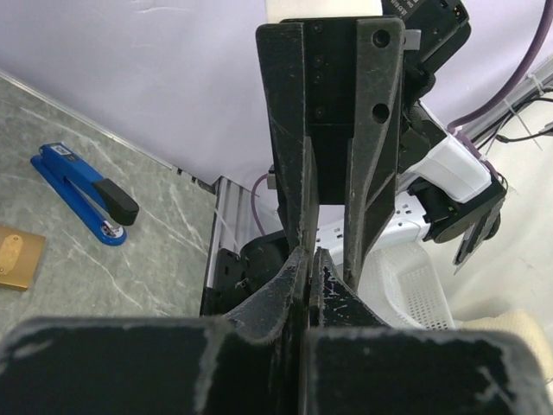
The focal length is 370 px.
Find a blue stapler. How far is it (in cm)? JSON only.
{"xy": [72, 176], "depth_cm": 46.6}
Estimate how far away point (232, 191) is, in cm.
75.1
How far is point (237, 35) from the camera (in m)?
0.574
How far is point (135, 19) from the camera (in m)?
0.540
